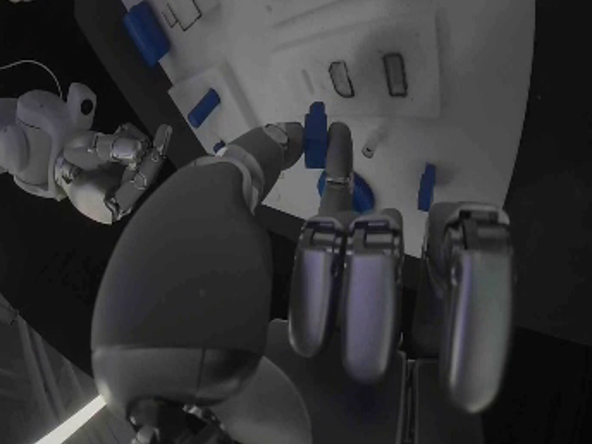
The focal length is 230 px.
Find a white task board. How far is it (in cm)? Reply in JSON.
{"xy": [303, 67], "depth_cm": 15.6}
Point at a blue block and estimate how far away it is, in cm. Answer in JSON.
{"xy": [141, 24], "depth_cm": 20.4}
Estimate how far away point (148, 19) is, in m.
0.208
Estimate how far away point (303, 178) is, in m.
0.269
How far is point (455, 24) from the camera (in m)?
0.088
